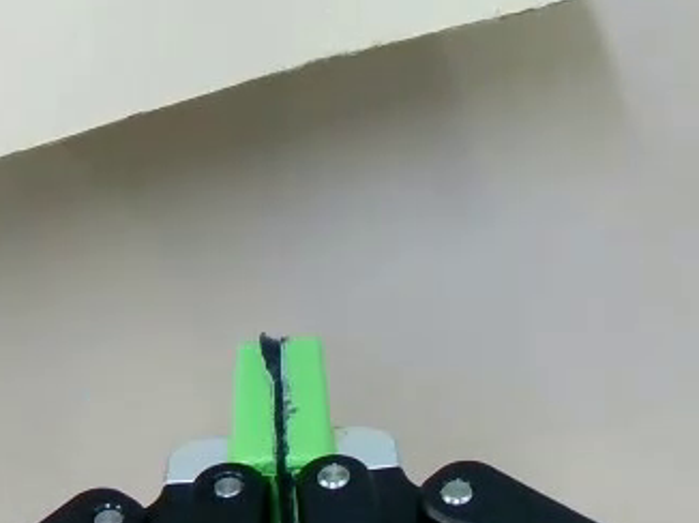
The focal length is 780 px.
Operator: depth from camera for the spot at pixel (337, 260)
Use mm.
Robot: approx. 369 mm
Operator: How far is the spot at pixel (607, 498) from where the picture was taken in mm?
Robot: approx. 353 mm
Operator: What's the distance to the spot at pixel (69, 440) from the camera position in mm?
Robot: approx. 368 mm
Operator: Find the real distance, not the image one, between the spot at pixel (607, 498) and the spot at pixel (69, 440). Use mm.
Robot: approx. 266 mm
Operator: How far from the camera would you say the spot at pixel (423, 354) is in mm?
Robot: approx. 363 mm
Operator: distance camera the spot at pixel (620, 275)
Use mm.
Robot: approx. 361 mm
